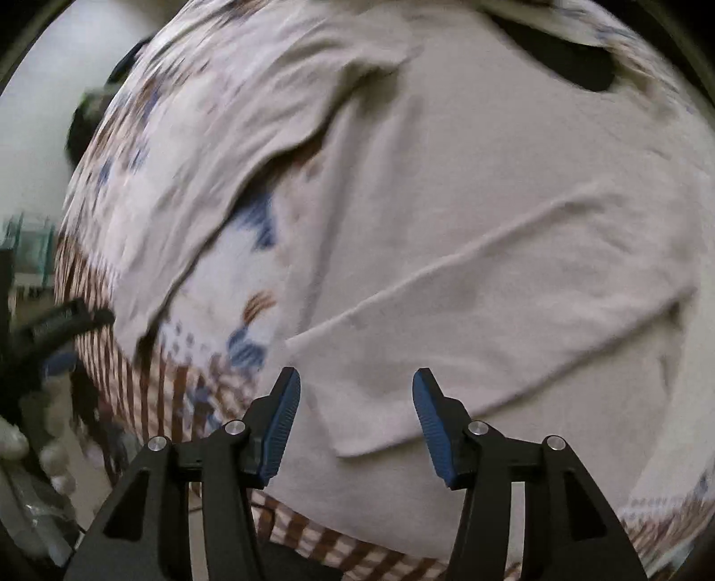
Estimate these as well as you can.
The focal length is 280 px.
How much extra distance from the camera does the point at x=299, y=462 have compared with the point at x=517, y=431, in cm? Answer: 5 centimetres
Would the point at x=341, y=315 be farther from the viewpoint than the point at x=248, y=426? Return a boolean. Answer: true
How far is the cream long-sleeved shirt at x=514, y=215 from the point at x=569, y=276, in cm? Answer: 5 centimetres
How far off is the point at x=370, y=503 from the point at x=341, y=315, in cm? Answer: 13 centimetres
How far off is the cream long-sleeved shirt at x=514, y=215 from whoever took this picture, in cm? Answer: 14 centimetres
